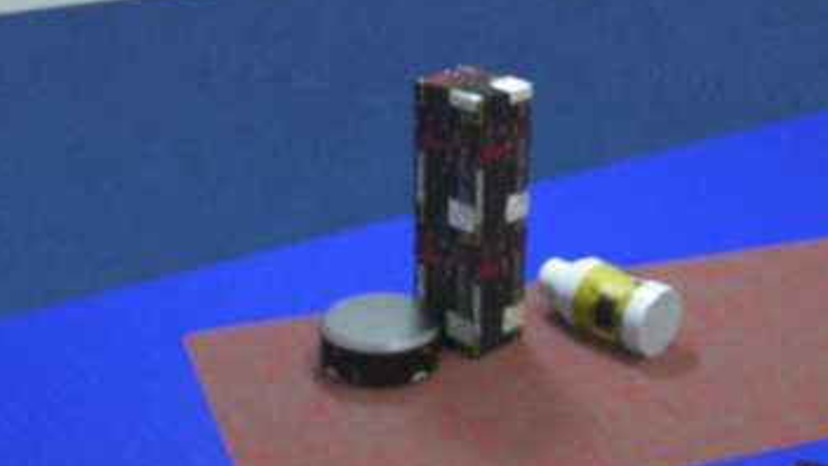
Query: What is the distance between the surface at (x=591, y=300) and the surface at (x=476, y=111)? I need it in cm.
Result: 17.3cm
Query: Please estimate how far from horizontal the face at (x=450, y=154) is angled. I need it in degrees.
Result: 90 degrees
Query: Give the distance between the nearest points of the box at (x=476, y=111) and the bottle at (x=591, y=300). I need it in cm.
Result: 2.9cm
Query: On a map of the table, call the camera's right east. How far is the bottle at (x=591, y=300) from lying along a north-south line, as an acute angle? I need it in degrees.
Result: 44 degrees
